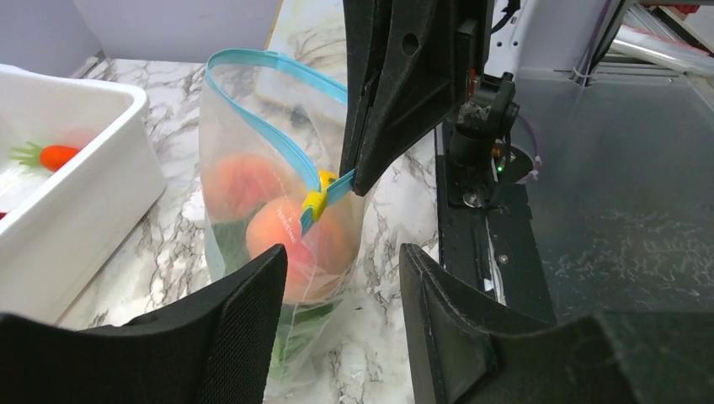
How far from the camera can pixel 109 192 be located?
0.413 meters

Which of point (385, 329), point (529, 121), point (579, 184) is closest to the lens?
point (385, 329)

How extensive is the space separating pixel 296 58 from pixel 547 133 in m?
0.446

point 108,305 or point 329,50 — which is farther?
point 329,50

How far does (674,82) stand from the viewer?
2.401 ft

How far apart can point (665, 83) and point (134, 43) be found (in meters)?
1.130

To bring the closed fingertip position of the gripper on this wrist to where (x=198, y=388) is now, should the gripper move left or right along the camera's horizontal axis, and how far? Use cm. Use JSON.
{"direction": "left", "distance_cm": 2.2}

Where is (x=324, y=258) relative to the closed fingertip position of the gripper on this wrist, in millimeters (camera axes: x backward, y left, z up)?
(-56, 13, -11)

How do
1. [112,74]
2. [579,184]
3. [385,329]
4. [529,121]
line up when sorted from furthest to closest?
[112,74] > [529,121] > [579,184] > [385,329]

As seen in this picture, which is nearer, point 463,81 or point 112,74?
point 463,81

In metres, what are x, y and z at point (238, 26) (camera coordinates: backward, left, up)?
(-0.751, 0.252, 0.374)

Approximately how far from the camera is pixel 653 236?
479 mm

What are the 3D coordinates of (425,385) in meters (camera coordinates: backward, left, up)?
(-0.094, -0.017, -0.046)

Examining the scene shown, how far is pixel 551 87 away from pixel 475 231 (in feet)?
1.378

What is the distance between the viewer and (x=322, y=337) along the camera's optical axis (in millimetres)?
389

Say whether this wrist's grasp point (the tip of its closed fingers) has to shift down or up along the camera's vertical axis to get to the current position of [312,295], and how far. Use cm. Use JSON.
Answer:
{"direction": "down", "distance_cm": 3.4}

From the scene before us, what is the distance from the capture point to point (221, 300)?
8.7cm

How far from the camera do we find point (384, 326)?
0.399 meters

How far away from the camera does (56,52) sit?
71.9 centimetres

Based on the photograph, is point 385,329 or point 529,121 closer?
point 385,329

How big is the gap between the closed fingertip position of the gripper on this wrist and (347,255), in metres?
0.071

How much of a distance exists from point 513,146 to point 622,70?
38.6 cm

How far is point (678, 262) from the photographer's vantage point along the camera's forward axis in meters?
0.453

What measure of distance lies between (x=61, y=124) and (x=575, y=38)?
2.895ft

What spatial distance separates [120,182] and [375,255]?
316 millimetres

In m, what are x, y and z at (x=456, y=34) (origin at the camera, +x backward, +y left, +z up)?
(-0.179, -0.048, 0.085)

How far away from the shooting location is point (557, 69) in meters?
0.744
